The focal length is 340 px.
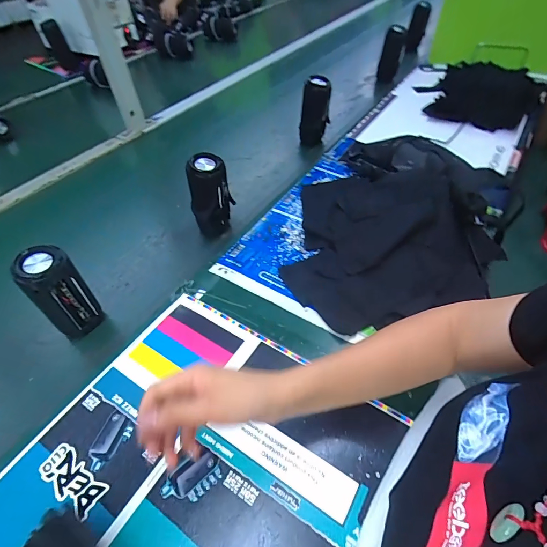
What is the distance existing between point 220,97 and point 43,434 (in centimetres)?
94.2

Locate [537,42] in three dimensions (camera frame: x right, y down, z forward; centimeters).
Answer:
(73.5, -64.5, 94.0)

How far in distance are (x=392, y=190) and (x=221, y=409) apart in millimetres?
471

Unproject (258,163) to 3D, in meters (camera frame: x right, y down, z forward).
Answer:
(-0.036, -0.259, 0.795)

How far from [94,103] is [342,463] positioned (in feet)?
4.253

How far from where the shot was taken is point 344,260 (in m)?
0.554

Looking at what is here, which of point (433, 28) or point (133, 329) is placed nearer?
point (133, 329)

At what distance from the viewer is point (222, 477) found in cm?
37.3

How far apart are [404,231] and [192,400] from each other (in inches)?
16.14

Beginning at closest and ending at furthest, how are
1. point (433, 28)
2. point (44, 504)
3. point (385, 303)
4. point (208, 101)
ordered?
point (44, 504) → point (385, 303) → point (208, 101) → point (433, 28)

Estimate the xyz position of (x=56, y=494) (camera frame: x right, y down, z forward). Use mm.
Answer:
(-235, 239, 365)

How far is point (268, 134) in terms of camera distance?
2.896ft

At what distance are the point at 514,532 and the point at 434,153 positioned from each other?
63.3cm

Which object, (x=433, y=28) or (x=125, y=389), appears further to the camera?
(x=433, y=28)

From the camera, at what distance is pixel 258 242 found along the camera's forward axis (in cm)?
61.4

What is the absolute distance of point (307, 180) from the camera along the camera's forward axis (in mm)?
729

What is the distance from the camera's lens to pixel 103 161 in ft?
2.784

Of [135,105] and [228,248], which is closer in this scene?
[228,248]

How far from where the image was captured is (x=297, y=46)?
1.200m

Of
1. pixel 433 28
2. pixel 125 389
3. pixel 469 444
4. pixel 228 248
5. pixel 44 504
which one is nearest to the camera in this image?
pixel 469 444

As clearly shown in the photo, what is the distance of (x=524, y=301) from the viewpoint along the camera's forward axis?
0.295 meters

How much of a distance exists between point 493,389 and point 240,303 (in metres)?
0.349

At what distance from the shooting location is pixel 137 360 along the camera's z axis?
46.5 centimetres
